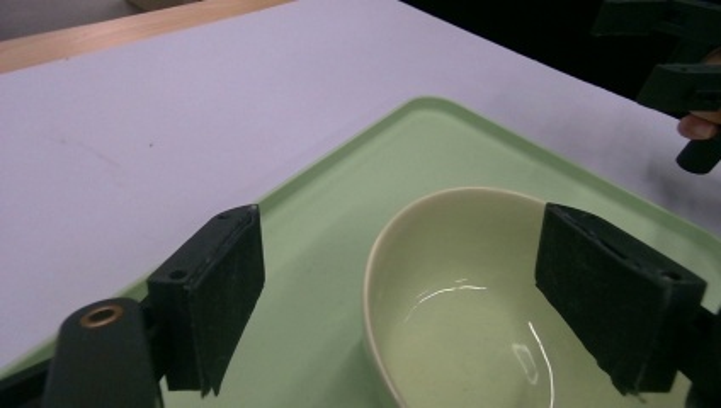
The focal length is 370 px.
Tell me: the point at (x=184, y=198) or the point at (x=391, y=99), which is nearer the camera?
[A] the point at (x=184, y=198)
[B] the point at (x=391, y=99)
A
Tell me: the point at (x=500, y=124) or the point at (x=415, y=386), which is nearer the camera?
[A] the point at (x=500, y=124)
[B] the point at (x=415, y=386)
B
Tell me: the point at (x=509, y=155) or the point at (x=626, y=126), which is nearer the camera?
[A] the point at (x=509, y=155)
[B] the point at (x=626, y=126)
A
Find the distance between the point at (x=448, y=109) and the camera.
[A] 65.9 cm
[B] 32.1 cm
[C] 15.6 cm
B
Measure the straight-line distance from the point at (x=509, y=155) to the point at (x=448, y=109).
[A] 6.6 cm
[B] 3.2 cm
A
